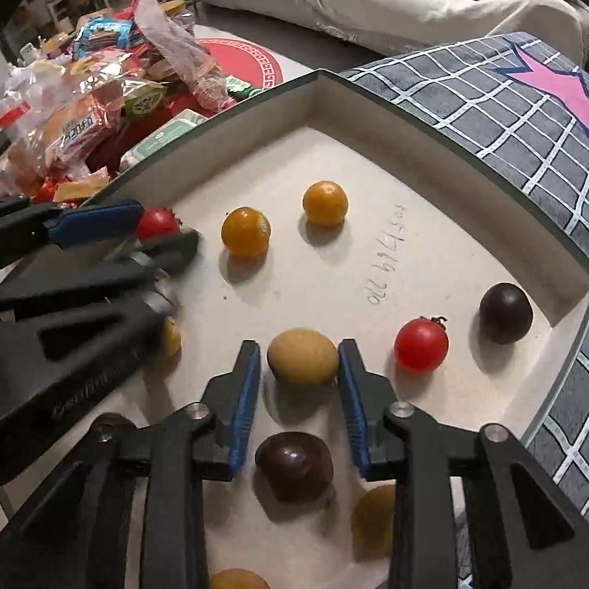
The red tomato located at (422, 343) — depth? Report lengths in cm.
11.2 centimetres
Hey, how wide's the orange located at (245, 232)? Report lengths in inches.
0.9 inches
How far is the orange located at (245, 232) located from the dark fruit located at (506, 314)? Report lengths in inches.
4.7 inches
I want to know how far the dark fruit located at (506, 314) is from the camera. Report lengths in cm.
11.5 centimetres
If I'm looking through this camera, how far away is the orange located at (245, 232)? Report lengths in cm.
14.0 centimetres
